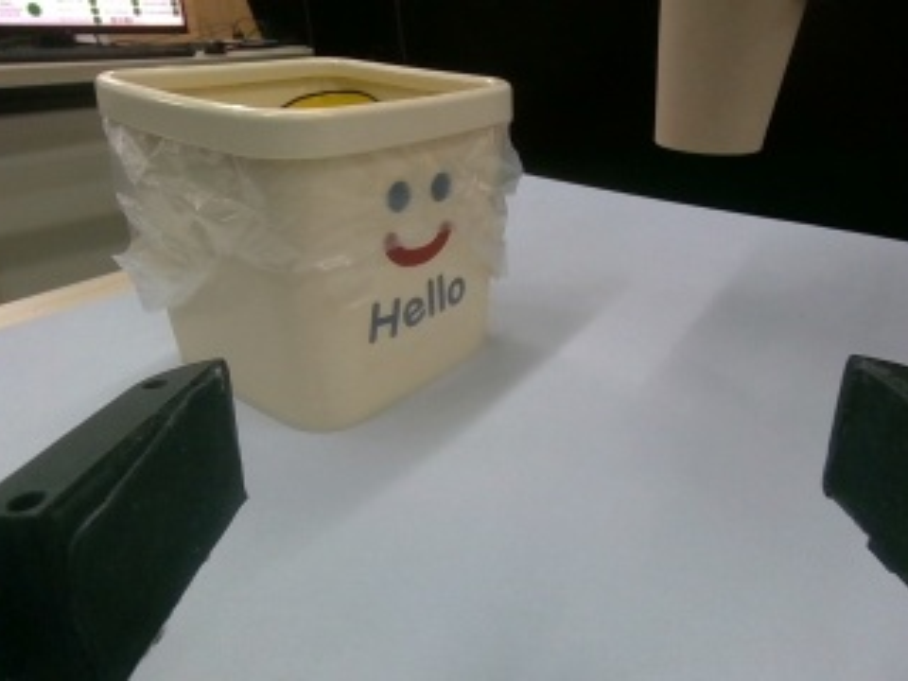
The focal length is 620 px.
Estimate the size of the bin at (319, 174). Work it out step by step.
True span ≈ 20.3 cm
Edges: (118, 256), (504, 232)
Span in pixels = √((504 - 118)² + (256 - 232)²) = 387 px
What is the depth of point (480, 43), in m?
1.003
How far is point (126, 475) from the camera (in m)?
0.068
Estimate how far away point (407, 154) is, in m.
0.264
